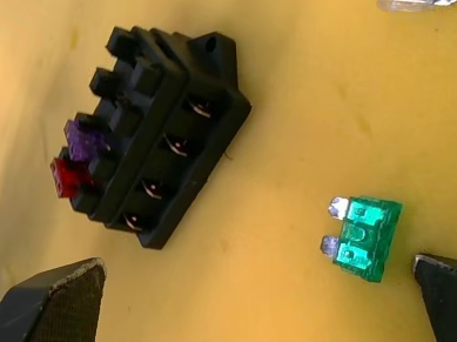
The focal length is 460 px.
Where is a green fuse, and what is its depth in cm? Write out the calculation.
Position in the image: (363, 239)
Opposite edges: (348, 270), (368, 197)
Size in the image = √((368 - 348)² + (270 - 197)²) = 76 px
Physical size ≈ 1.7 cm
Depth = focal length · physical size / size in the image = 460 · 1.7 / 76 = 10.3 cm
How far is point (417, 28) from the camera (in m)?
0.10
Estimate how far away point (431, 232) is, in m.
0.10
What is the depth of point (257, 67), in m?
0.14
